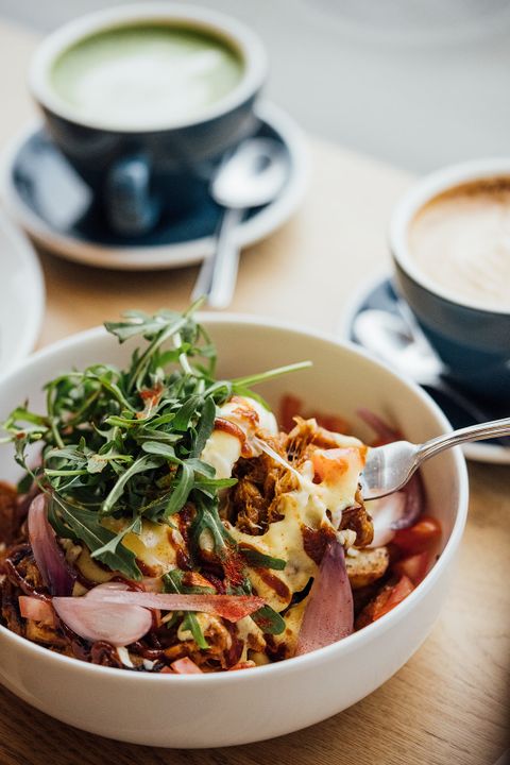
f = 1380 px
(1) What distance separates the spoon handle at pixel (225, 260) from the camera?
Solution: Its depth is about 59.4 cm.
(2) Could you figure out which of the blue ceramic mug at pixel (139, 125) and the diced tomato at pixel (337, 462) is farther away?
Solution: The blue ceramic mug.
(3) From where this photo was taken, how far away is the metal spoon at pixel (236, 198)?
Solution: 62.0 cm, roughly.
